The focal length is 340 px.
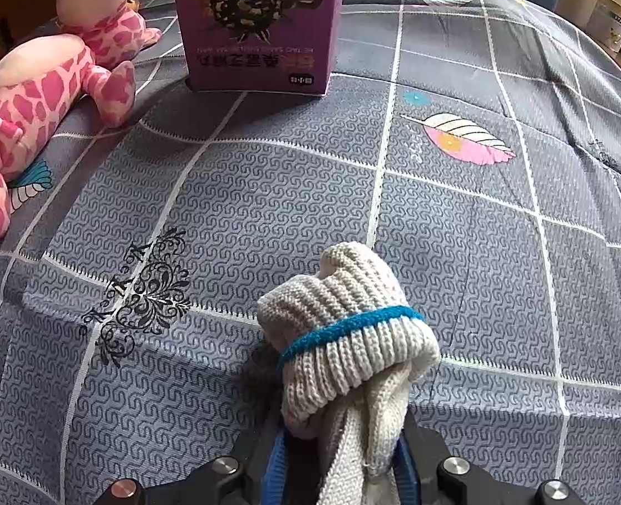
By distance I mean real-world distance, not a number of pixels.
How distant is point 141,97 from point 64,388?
0.712 ft

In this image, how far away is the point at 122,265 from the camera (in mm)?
149

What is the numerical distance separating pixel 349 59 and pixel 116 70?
189 millimetres

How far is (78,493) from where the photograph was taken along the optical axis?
0.086m

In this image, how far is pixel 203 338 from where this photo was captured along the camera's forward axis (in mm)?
130

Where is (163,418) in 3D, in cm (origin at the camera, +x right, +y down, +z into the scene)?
(-5.7, 6.0, 11.0)

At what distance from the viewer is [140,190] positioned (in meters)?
0.176

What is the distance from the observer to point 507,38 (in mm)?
293

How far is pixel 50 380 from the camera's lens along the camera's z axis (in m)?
0.111

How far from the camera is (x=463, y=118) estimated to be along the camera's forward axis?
0.224 metres

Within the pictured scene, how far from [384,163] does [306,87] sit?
86 mm

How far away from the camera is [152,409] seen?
111 millimetres

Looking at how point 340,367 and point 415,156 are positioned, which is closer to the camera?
point 340,367

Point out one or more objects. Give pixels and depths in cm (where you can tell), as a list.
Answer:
- grey checked bedspread (514, 255): 16.1 cm
- purple carton (261, 13)
- pink spotted giraffe plush (19, 110)

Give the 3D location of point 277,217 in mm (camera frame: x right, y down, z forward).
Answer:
(-16, -17, 168)

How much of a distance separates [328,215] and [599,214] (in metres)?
0.201

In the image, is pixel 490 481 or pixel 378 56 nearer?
pixel 490 481

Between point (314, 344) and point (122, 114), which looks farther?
point (122, 114)
